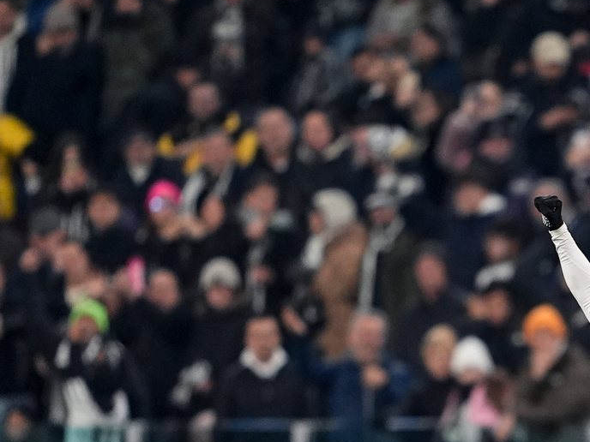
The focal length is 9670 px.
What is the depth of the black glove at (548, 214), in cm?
3140.0
